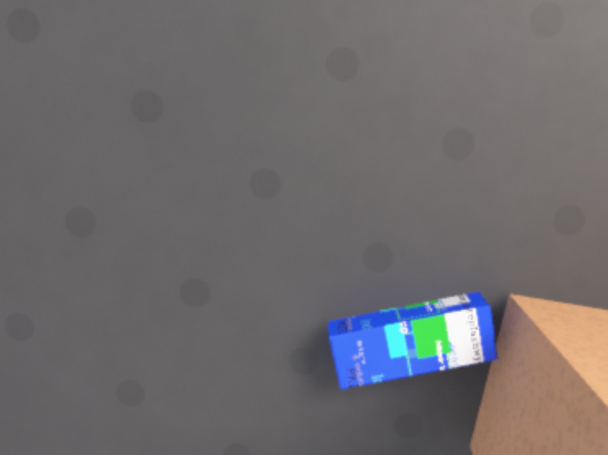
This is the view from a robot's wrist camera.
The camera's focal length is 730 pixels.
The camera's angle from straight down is 12 deg.
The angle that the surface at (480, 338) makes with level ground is 0 deg.
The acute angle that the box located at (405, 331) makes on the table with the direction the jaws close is 12 deg.
